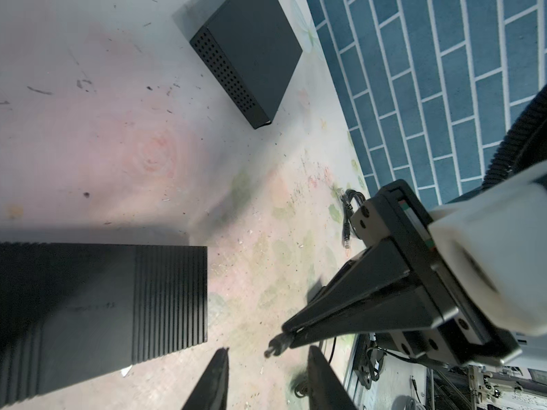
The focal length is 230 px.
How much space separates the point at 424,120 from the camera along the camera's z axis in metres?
0.522

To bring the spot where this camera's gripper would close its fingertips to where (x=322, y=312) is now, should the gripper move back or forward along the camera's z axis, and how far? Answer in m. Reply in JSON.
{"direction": "forward", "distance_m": 0.035}

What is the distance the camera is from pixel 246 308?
227mm

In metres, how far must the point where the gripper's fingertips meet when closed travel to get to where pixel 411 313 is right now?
0.076

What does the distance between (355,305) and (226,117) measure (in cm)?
20.9

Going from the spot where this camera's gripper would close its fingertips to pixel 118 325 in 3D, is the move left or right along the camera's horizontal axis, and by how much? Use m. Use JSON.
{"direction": "left", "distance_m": 0.083}

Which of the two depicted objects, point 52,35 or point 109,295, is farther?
point 52,35

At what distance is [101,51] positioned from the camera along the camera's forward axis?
16.7 centimetres

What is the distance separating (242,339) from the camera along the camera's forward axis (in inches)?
8.52

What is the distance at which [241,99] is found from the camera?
258 mm

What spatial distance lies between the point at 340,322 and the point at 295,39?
13.94 inches

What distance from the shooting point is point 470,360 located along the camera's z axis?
0.113 m

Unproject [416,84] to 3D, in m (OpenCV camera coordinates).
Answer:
(0.289, -0.226, 0.499)

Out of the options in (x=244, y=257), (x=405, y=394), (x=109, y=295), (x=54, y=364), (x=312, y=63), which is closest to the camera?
(x=54, y=364)

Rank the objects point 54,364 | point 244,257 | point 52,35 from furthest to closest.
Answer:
1. point 244,257
2. point 52,35
3. point 54,364

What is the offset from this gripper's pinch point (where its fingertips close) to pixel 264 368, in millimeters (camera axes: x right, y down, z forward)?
(-6, 104, 141)

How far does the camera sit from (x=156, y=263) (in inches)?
5.61

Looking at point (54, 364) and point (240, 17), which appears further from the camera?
point (240, 17)

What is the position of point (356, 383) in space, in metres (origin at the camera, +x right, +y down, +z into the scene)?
(0.141, 0.285, 0.375)

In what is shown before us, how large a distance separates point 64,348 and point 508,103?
673 mm

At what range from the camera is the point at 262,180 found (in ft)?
0.912

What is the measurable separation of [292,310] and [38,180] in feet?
0.855

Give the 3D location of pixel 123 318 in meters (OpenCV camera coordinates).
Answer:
(-0.085, 0.060, 0.123)

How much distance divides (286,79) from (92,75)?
0.214 meters

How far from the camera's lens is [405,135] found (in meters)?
0.552

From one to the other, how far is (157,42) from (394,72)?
47.7 cm

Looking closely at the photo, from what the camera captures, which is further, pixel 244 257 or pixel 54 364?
pixel 244 257
